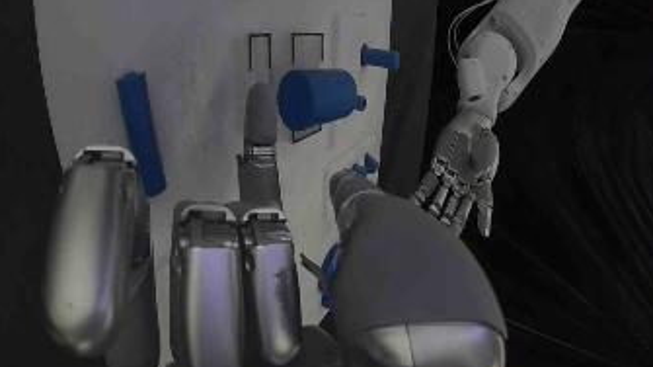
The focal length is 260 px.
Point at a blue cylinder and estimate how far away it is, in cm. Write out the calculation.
Location: (131, 88)
Opposite edges: (129, 73), (153, 195)
Apparent size = √((153 - 129)² + (195 - 73)²) = 124 px
Real size ≈ 5.2 cm
Distance = focal length · real size / apparent size = 260 · 5.2 / 124 = 10.9 cm
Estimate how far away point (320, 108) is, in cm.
17.3
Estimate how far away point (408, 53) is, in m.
0.402
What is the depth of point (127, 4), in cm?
10.0
